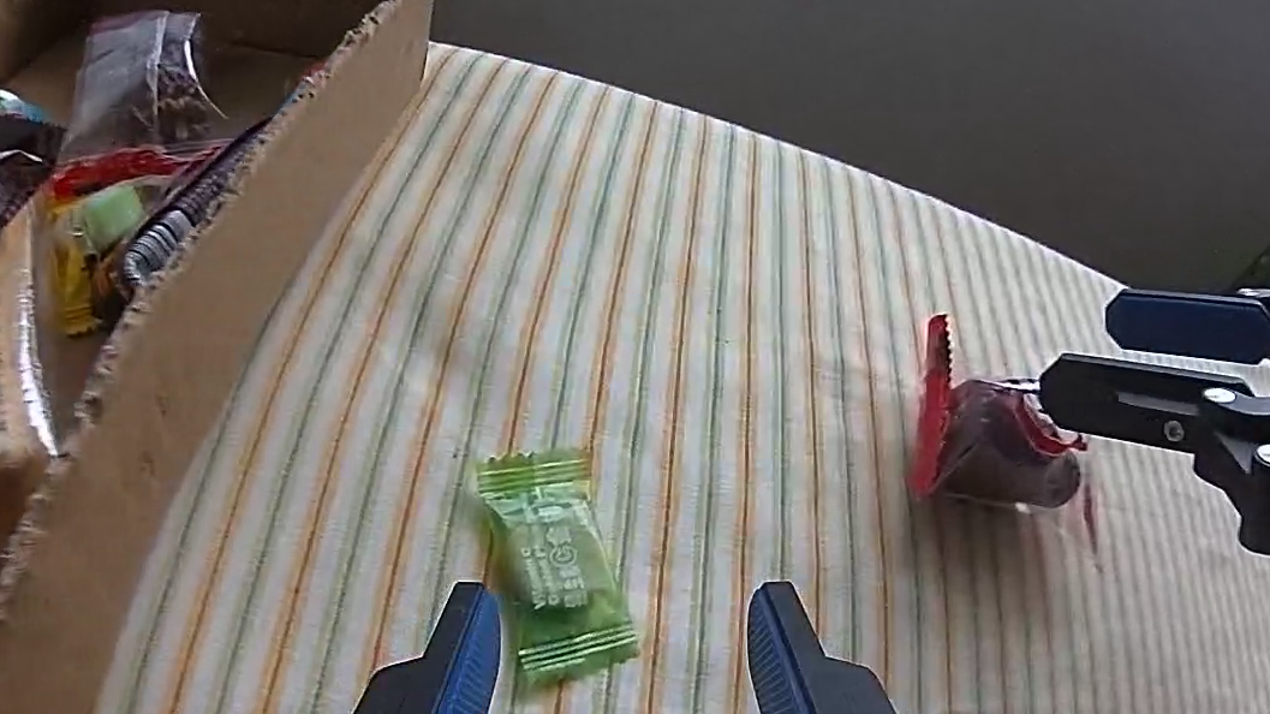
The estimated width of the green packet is 2 centimeters.
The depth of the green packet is 14 centimeters.
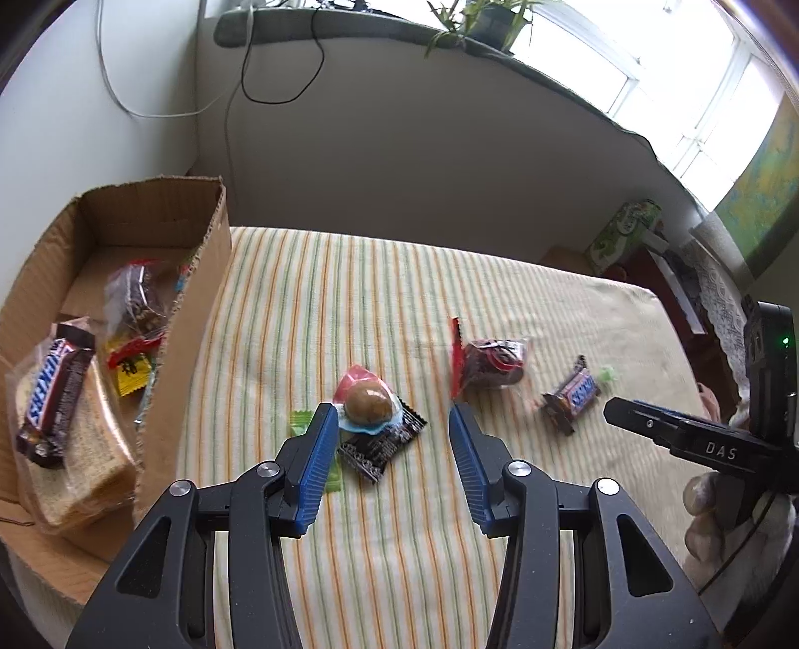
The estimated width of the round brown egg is 3 centimeters.
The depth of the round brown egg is 16 centimeters.
